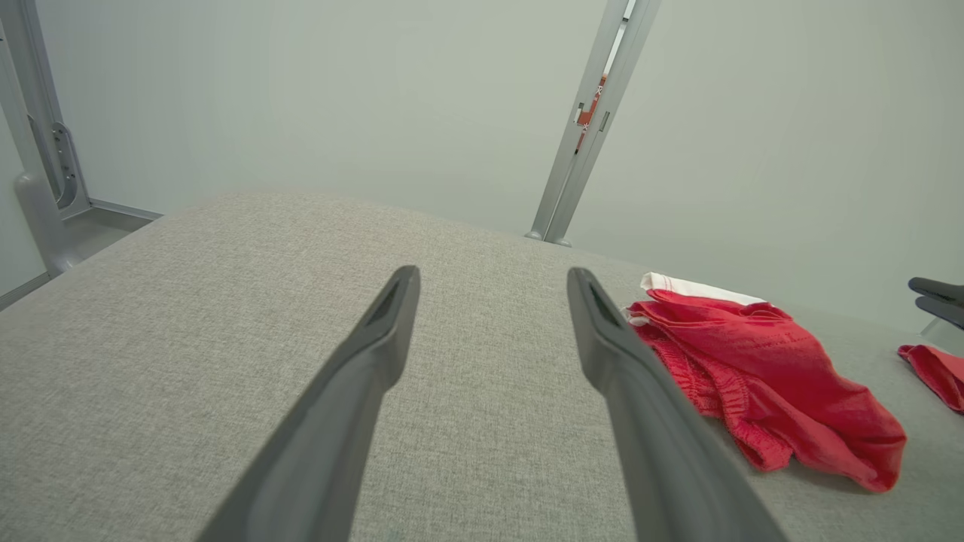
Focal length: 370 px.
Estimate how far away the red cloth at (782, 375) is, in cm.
23.4
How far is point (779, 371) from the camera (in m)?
0.229
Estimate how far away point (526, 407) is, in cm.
23.0
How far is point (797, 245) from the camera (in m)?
0.745
